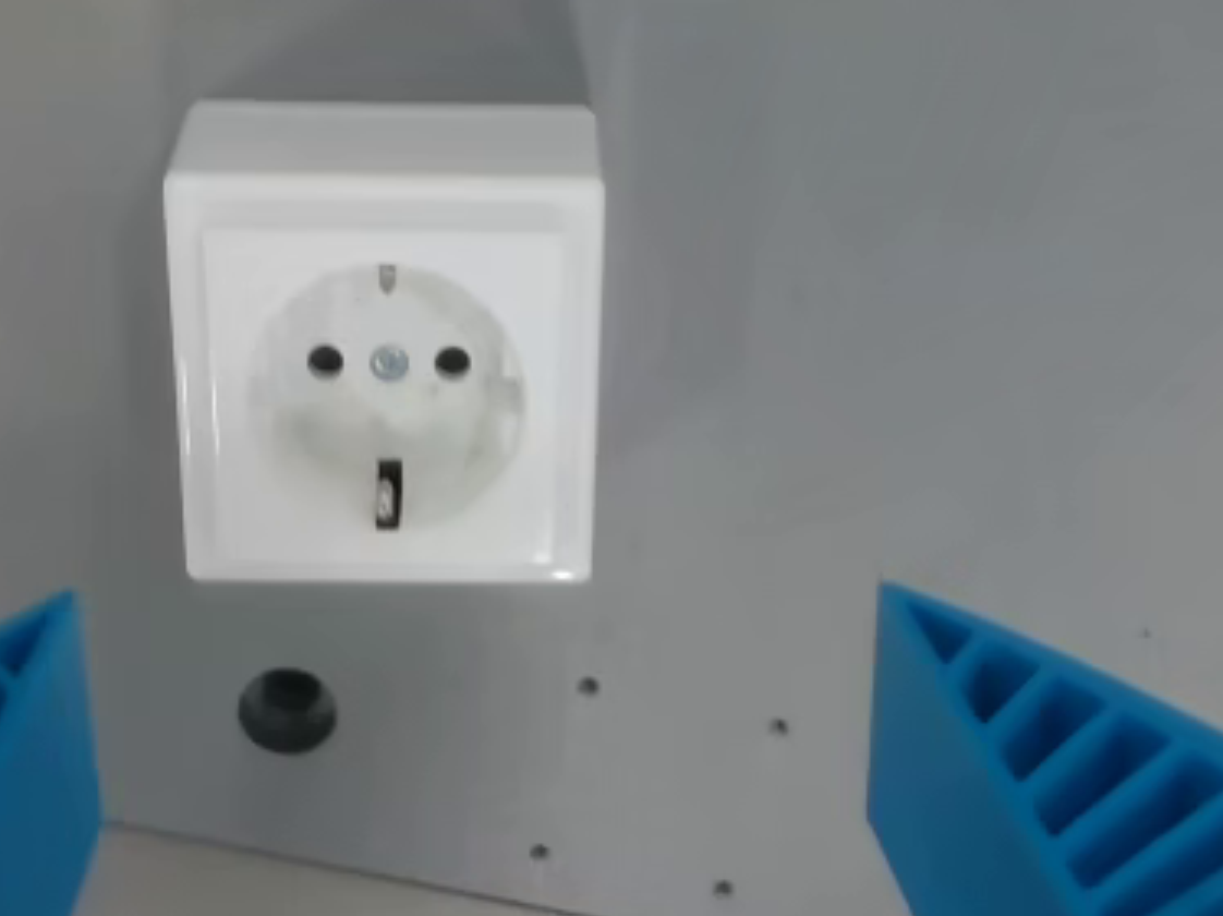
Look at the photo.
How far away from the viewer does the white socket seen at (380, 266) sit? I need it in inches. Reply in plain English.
From the viewpoint of this photo, the white socket seen at (380, 266) is 11 inches away.

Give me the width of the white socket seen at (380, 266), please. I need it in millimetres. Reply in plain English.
The width across the white socket seen at (380, 266) works out to 60 millimetres.

